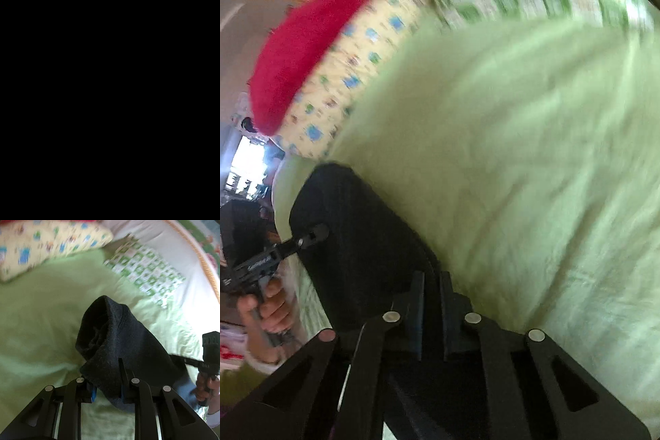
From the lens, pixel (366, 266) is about 128 millimetres away.
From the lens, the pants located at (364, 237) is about 134 millimetres away.
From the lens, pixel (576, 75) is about 77 millimetres away.
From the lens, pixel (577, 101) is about 74 millimetres away.
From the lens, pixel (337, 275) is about 153 millimetres away.
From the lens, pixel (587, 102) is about 70 millimetres away.
